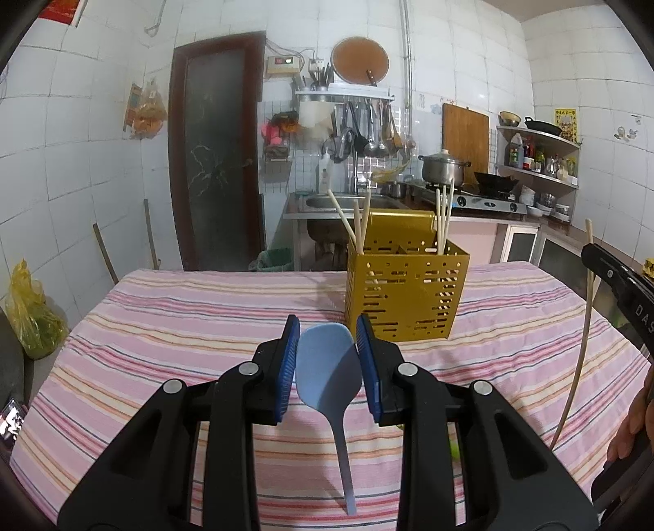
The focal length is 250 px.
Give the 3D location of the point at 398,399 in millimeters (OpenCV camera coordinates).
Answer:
(21, 41, 64)

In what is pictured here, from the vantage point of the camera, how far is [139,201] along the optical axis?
1.363 m

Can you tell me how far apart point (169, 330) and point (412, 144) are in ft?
5.242

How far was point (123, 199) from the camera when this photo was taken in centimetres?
116.9

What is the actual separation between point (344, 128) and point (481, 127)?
1068 millimetres

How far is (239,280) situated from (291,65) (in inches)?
55.73

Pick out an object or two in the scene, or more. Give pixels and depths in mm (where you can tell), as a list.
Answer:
- yellow perforated utensil holder (405, 294): 301 mm
- dark door (217, 155): 1418 mm
- pink striped cloth (184, 327): 329 mm
- yellow bag (29, 315)
- light blue spoon (329, 376): 101 mm

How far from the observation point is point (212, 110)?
1.288m

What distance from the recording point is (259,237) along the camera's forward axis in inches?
65.09

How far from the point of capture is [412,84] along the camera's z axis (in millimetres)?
1308

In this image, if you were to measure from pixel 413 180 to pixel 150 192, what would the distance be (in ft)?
5.968

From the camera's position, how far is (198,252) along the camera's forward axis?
1.669 meters

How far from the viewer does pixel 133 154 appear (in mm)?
1214

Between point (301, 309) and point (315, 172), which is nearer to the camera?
point (301, 309)

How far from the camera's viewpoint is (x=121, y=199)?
1150 millimetres

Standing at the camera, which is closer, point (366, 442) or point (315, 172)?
point (366, 442)

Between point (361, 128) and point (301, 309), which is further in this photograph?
point (361, 128)

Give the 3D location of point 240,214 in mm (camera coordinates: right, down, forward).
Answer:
(-569, -301, 1588)
